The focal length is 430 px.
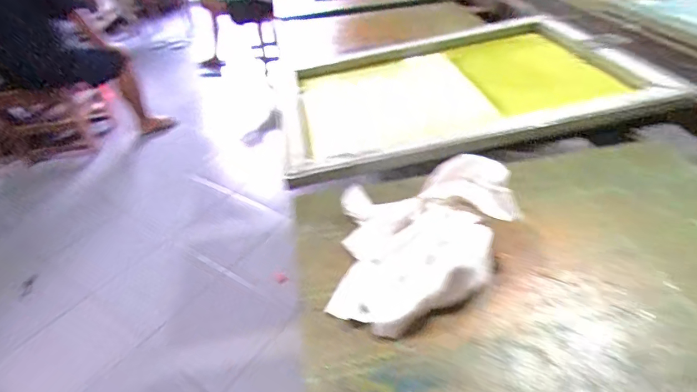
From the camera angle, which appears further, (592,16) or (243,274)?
(243,274)

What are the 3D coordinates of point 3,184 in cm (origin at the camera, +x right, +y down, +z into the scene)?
(-171.4, -5.9, 212.4)

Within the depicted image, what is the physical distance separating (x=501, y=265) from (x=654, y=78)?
1.646 feet

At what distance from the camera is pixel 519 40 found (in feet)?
3.085

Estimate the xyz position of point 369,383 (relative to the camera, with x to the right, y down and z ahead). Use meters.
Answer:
(0.020, 0.177, 0.403)

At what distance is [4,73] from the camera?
220.0 cm

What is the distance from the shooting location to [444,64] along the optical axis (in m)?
0.869

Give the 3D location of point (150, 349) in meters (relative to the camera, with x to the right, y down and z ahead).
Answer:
(-0.715, 0.553, 1.544)

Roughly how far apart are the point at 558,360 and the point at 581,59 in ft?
2.329

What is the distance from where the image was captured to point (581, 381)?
38.7 centimetres

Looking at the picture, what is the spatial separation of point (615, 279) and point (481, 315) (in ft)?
0.526

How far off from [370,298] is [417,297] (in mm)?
51

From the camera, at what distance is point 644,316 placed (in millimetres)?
429

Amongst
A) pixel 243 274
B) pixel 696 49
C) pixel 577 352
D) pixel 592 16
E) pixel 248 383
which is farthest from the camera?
pixel 243 274

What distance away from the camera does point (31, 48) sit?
7.454 feet

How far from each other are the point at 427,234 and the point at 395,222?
0.050 metres

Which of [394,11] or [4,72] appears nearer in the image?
[394,11]

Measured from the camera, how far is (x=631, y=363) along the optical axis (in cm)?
39.5

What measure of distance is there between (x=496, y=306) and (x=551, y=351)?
6.5 cm

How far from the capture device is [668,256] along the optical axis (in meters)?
0.493

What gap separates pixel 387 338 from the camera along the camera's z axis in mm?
436

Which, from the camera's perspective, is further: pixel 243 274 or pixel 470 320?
pixel 243 274

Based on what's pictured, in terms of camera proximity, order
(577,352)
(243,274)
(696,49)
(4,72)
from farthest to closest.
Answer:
(4,72)
(243,274)
(696,49)
(577,352)
